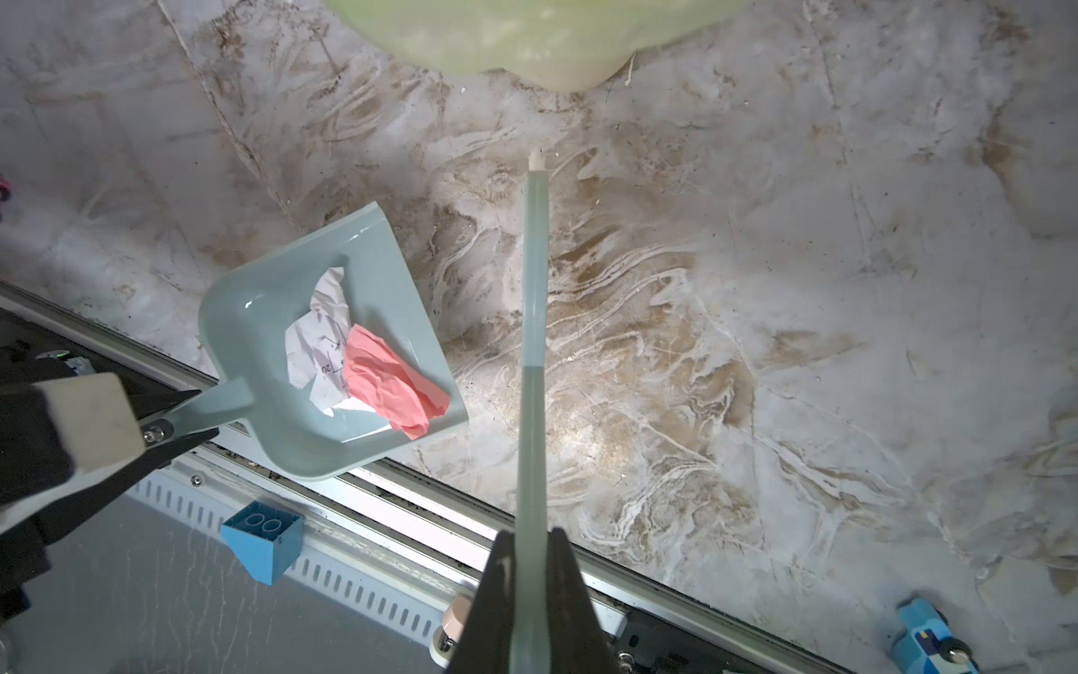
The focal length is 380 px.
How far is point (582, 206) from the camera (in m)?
0.258
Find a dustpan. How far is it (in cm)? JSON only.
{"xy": [312, 443], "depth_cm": 23.9}
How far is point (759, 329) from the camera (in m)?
0.253
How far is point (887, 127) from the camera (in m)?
0.225
